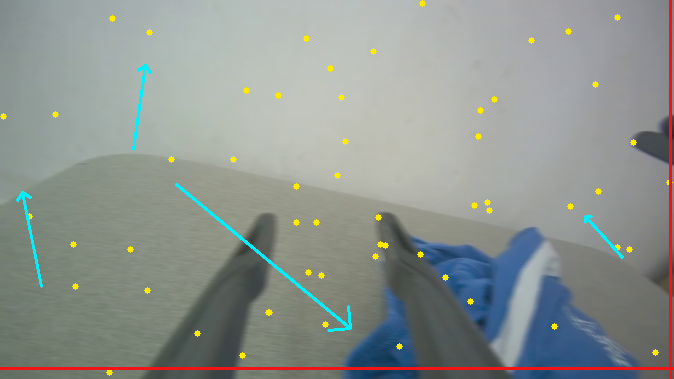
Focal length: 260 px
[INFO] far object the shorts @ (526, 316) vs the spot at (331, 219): spot at (331, 219)
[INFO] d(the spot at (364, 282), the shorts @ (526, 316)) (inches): 5.4
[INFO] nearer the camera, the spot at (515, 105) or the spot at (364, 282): spot at (364, 282)
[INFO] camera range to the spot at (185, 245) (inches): 10.2
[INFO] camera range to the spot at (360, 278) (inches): 10.7
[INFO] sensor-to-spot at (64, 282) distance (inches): 7.9
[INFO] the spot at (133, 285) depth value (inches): 8.3
